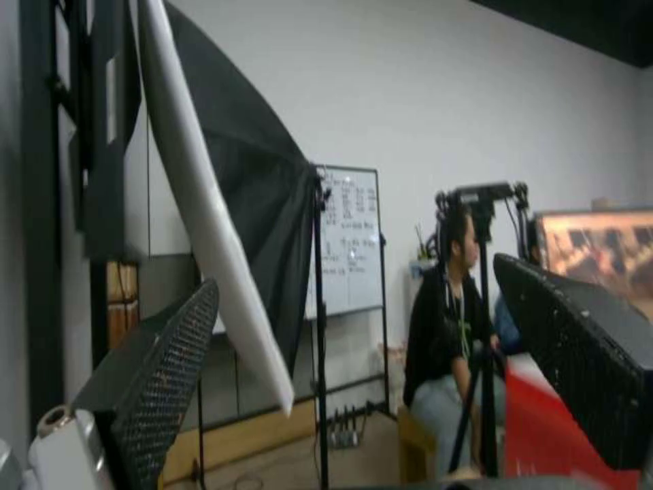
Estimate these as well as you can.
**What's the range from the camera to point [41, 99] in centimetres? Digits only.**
53.2

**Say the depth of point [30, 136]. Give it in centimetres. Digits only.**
52.6

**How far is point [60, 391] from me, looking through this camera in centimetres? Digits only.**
53.8

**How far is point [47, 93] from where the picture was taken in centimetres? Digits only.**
53.6

